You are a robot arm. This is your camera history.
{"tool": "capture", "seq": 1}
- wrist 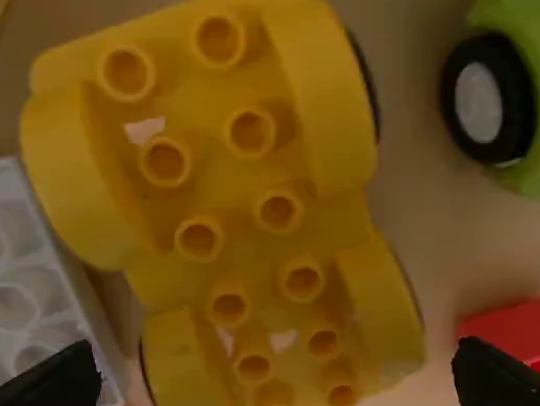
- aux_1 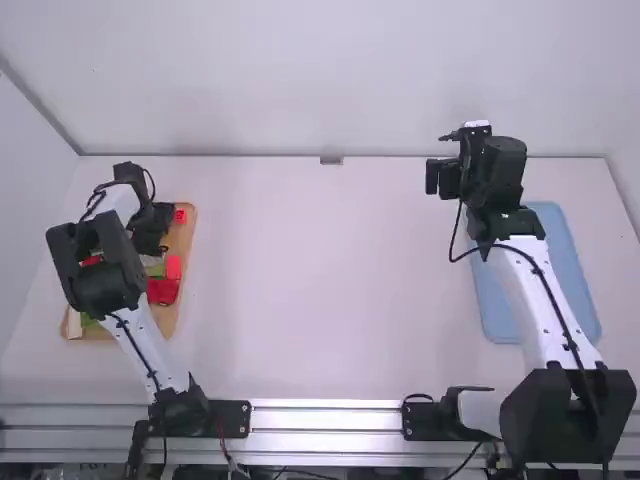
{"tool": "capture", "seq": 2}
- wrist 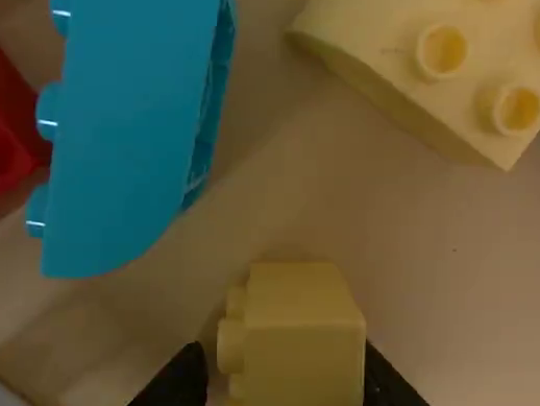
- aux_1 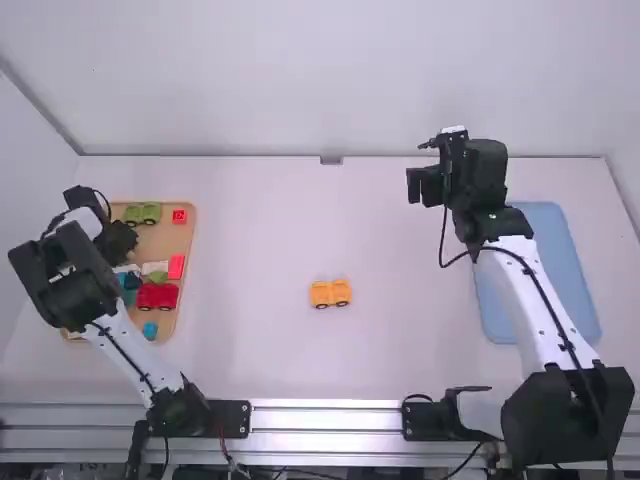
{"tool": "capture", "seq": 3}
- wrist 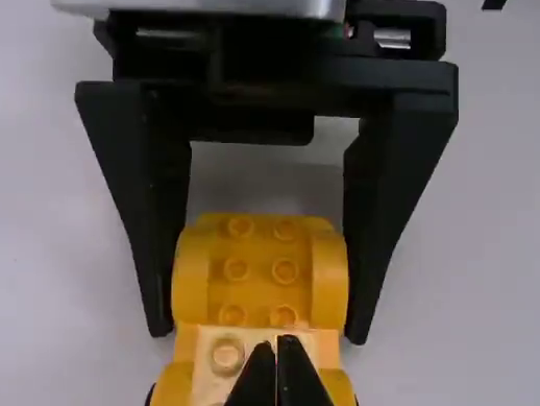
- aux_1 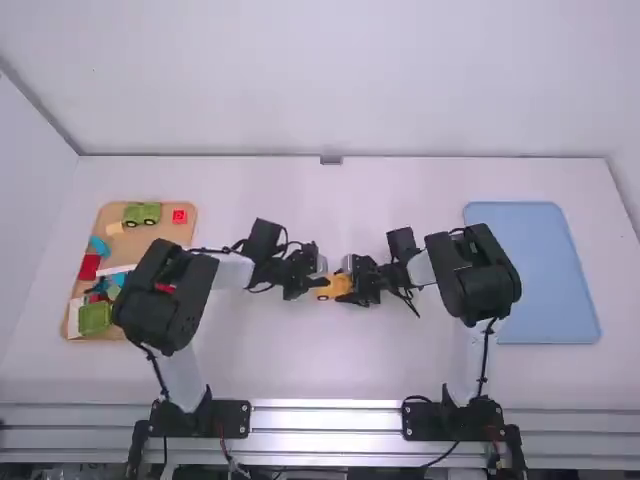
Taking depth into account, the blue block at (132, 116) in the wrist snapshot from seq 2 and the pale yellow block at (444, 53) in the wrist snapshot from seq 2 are 5 centimetres apart.
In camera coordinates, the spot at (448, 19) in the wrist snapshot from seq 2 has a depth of 7 centimetres.
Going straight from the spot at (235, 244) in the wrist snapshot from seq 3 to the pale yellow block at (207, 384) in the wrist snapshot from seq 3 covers 5 centimetres.
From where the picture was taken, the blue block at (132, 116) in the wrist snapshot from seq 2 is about 6 centimetres away.
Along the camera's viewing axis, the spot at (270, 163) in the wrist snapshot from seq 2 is 9 centimetres out.
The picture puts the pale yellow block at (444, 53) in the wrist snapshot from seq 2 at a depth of 7 centimetres.
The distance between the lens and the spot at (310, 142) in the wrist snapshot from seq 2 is 9 centimetres.
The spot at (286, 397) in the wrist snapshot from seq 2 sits 7 centimetres from the camera.
